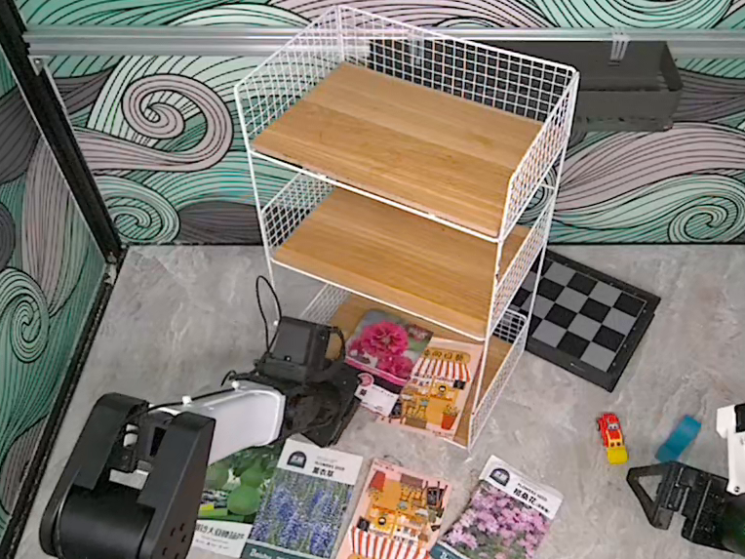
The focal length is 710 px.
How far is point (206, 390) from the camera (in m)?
1.05
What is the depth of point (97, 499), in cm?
51.2
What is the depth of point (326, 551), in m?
0.89
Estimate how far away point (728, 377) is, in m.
1.07
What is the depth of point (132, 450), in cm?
56.2
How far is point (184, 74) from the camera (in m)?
1.03
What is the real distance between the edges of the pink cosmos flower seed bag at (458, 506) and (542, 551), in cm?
11.8
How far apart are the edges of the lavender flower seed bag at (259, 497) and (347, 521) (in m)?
0.12
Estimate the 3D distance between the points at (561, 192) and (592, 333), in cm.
26.8
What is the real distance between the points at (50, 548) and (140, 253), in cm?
80.4
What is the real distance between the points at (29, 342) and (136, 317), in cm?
15.9
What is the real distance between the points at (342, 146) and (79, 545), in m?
0.46
